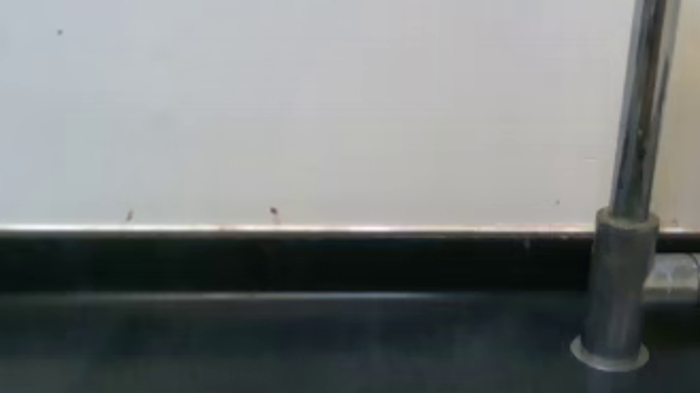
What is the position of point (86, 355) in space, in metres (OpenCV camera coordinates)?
(-0.140, 0.088, 0.398)

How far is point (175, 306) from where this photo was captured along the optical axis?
442 mm

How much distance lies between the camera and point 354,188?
1.421 ft

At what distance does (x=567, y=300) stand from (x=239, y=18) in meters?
0.251

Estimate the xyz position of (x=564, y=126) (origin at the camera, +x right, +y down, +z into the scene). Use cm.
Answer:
(12.8, -4.2, 40.6)

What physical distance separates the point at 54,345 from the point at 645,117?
339 mm

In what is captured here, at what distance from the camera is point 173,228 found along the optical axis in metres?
0.449

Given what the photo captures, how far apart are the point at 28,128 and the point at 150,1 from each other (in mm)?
107

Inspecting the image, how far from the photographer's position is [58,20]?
422 mm

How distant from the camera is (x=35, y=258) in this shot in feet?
1.495

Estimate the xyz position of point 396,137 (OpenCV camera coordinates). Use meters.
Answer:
(0.029, -0.035, 0.420)

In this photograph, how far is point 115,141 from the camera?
440 mm

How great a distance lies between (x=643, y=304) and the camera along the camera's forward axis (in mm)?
342

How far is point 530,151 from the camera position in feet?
1.355

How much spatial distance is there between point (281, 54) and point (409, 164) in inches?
3.73

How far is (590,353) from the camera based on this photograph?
1.170ft

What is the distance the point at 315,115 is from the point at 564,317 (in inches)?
7.44

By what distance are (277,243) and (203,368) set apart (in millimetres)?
92
